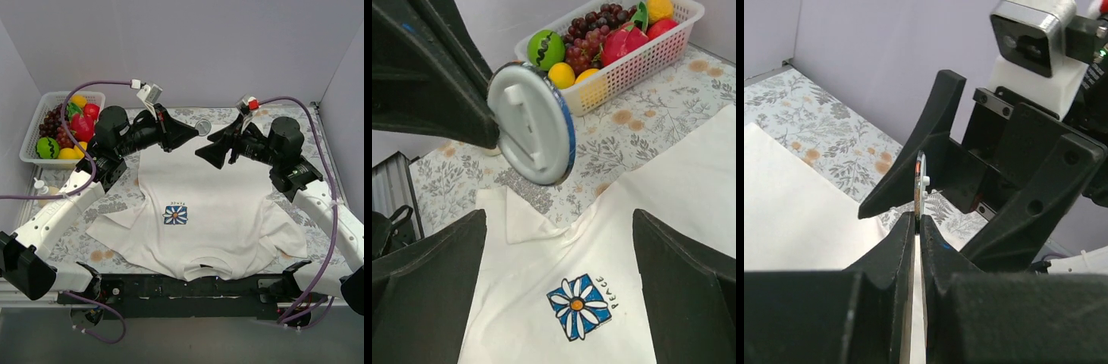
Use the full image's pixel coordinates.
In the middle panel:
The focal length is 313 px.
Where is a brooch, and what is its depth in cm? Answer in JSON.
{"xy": [532, 134], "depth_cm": 10.2}
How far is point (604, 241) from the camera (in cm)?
49.0
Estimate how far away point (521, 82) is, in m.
0.10
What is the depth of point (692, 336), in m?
0.08
